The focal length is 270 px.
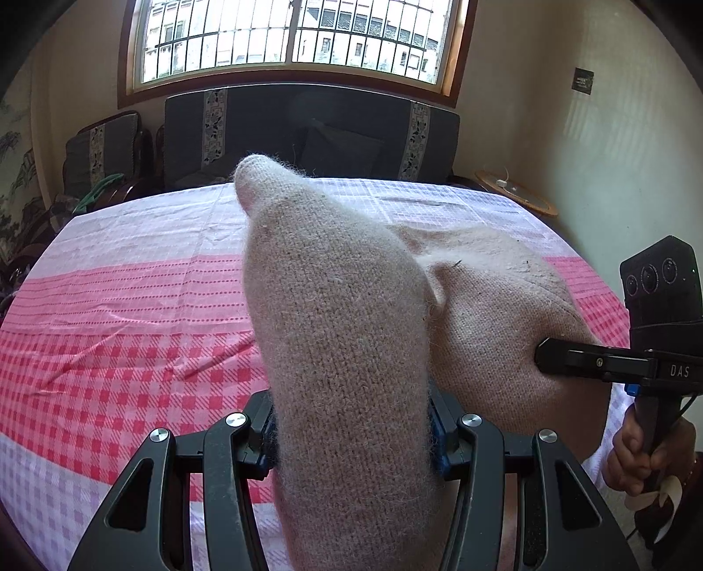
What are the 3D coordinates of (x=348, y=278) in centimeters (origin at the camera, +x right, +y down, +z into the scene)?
(-0.2, -0.6, 9.4)

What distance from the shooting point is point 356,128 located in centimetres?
111.2

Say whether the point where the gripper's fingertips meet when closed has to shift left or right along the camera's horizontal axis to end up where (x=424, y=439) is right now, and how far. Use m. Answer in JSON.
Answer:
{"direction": "right", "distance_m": 0.024}

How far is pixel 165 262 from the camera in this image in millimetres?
307

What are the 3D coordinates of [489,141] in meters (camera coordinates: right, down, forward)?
(0.907, -1.039, 1.407)

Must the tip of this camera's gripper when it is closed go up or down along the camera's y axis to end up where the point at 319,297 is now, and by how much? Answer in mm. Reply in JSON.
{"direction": "up", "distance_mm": 35}

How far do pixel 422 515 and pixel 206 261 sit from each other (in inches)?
13.92

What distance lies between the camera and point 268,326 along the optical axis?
0.306 ft

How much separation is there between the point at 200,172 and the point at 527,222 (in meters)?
1.364

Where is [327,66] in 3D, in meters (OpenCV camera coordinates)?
(-0.134, -1.247, 1.055)

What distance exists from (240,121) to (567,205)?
1921 mm

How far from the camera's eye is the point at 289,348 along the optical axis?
8.6cm

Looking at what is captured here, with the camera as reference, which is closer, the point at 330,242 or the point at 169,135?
the point at 330,242

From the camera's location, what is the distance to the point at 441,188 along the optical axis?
2.134ft

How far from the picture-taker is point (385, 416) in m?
0.078

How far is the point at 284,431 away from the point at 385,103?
141.5cm

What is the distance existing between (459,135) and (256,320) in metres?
1.772

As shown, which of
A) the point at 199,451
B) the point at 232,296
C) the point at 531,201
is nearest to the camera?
the point at 199,451

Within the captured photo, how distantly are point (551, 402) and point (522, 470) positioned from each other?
6.0 cm

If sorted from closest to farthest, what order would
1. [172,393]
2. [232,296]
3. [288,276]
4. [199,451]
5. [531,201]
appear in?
1. [199,451]
2. [288,276]
3. [172,393]
4. [232,296]
5. [531,201]

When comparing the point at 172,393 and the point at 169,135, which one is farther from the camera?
the point at 169,135

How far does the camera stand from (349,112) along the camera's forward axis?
1060 millimetres

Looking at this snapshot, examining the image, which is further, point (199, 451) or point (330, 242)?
point (330, 242)

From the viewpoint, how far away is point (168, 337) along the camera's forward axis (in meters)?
0.229

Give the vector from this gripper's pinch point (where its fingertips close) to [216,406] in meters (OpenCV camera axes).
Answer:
(-0.115, 0.057, 0.064)

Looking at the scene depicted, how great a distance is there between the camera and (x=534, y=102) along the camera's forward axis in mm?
1193

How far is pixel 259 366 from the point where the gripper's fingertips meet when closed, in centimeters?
13.4
